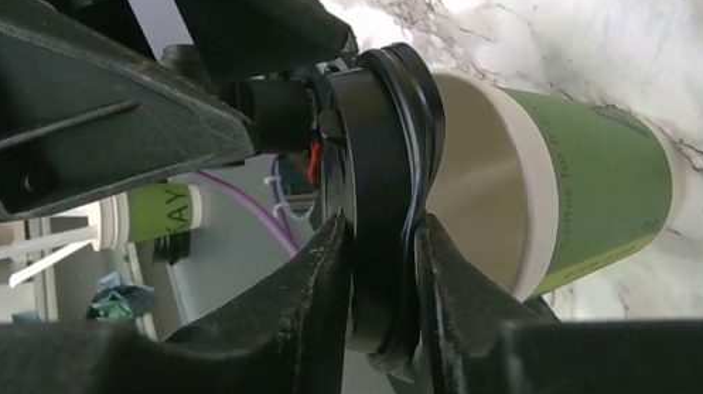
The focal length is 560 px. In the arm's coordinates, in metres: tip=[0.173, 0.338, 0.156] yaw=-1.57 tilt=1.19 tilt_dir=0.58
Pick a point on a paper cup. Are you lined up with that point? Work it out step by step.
Paper cup: at (552, 188)
Spot straight below the gripper: (666, 200)
Gap right in the image: about 0.019 m (measured parallel to the ground, though from here the point appears left of the landing spot)
Gap up in the image: about 0.009 m
Image right, in the arm's axes = (cos(yaw), sin(yaw)) = (cos(-1.57), sin(-1.57)) = (0.001, -1.000)
Image up, in the arm's axes = (-sin(yaw), cos(yaw)) = (1.000, 0.001)
Move = gap right * image right + gap up * image up = 0.019 * (0.001, -1.000) + 0.009 * (1.000, 0.001) = (0.009, -0.019) m
Goal = tip + move = (0.173, 0.338) + (0.009, -0.019) = (0.182, 0.319) m
Length of the move = sqrt(0.009^2 + (-0.019)^2) = 0.021 m
Lined up (within 0.02 m)? 0.021 >= 0.02, so no
